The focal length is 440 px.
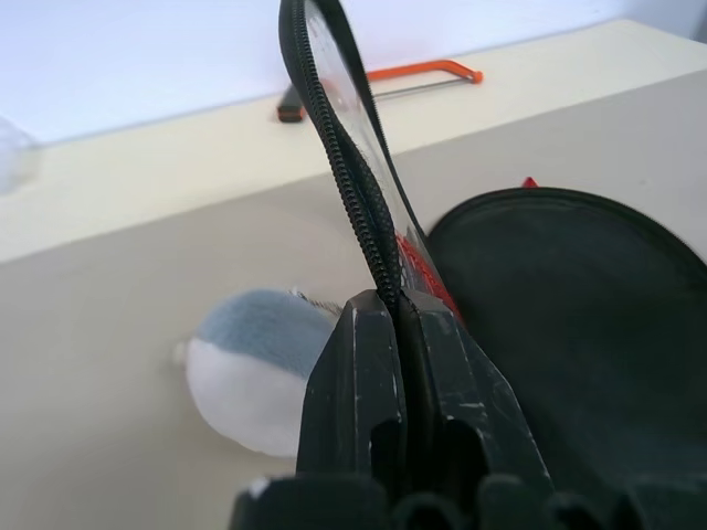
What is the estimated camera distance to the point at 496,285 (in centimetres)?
29.1

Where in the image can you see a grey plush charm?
(248, 375)

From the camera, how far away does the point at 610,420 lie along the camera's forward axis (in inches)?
8.96

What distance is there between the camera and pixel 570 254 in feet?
1.004

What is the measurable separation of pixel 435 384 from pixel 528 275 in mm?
256

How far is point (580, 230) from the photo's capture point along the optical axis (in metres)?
0.321

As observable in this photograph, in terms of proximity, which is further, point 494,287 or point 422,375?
point 494,287

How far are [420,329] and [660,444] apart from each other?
0.716 feet

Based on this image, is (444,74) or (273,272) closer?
(273,272)

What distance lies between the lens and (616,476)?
8.02 inches

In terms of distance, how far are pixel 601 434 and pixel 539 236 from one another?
0.145m

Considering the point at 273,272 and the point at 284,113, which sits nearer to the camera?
the point at 273,272

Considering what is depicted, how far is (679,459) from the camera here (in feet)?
0.687

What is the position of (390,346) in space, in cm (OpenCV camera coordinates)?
(0.6, 1.3, 6.9)

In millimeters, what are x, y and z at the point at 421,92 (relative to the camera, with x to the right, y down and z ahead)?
(85, -219, 542)

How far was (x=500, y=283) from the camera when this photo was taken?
0.960 ft

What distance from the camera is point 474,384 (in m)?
0.065

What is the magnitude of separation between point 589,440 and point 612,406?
26mm
